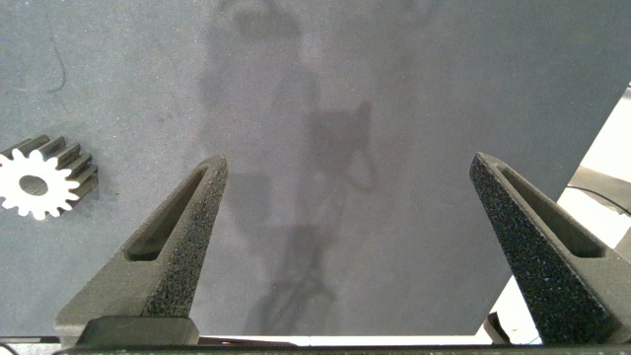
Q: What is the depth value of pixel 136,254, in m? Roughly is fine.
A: Estimated at 0.08 m.
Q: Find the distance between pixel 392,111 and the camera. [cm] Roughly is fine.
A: Depth: 27 cm.
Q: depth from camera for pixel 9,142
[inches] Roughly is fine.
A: Depth: 9 in.
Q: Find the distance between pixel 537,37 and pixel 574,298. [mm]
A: approx 266 mm
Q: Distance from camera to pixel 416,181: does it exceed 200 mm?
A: Yes.
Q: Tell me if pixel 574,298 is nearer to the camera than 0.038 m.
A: No.
